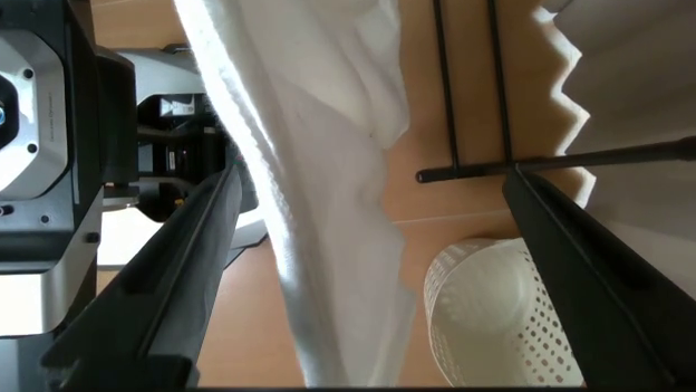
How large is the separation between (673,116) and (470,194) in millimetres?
515

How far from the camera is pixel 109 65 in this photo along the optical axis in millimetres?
393

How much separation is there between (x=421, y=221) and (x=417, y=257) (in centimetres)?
11.4

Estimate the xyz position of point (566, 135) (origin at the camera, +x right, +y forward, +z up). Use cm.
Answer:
(67.4, 110.1, 18.5)

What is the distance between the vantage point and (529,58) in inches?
43.69

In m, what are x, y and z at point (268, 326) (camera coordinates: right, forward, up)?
(-0.265, 1.197, -0.437)

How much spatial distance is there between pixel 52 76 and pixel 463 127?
1031mm

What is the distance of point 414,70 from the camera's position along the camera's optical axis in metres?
1.121

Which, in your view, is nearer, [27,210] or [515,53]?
[27,210]

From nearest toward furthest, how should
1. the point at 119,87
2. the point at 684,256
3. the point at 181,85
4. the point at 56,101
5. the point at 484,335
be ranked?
the point at 56,101 → the point at 119,87 → the point at 684,256 → the point at 181,85 → the point at 484,335

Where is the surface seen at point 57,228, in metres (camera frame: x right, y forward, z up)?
(-0.267, 0.326, -0.030)

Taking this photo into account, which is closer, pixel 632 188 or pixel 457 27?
pixel 632 188

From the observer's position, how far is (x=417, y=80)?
1.122m

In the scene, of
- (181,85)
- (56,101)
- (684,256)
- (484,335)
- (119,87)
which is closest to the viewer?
(56,101)

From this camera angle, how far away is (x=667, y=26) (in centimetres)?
66.8

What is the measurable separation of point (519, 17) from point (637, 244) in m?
0.735

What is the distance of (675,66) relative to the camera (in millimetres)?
704

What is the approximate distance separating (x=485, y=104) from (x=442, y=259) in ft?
1.661

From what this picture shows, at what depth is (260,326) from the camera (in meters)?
1.198

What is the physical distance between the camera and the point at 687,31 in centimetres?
63.7

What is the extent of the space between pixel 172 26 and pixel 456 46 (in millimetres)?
905

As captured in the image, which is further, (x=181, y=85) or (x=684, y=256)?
(x=181, y=85)

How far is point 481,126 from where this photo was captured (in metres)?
1.124
